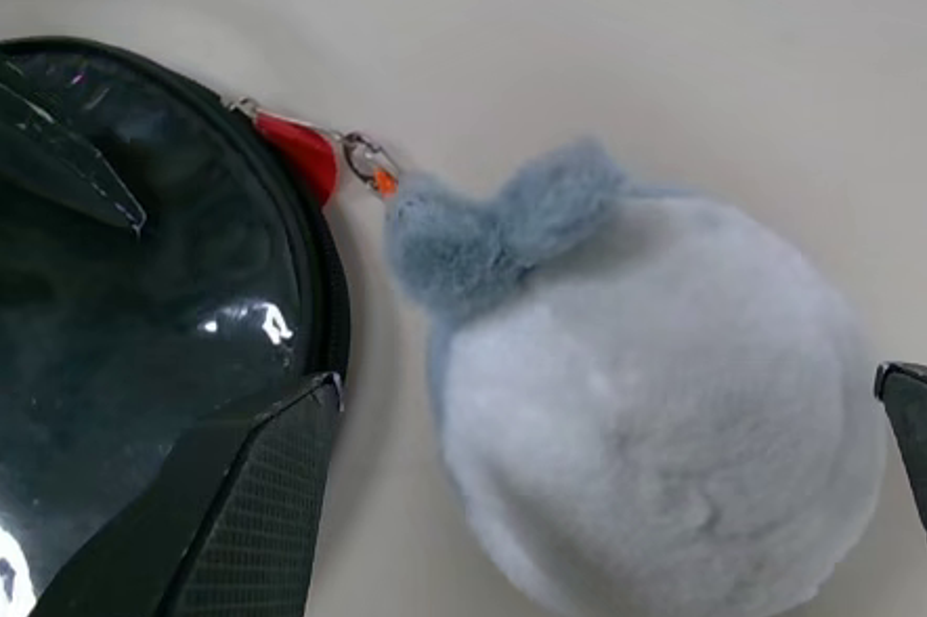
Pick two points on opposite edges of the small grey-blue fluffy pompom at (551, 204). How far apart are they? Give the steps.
True size ≈ 2.1 cm
Opposite edges: (504, 228), (620, 170)
Size in the image = √((620 - 504)² + (228 - 170)²) = 130 px
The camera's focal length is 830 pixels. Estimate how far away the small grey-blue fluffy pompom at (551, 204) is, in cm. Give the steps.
Distance from the camera = focal length × true size / size in the image = 830 × 2.1 / 130 = 13.4 cm
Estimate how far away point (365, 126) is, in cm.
22.3
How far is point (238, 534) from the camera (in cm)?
7.1
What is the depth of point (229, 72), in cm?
23.0
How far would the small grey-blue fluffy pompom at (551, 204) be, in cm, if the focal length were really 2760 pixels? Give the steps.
Distance from the camera = focal length × true size / size in the image = 2760 × 2.1 / 130 = 44.6 cm
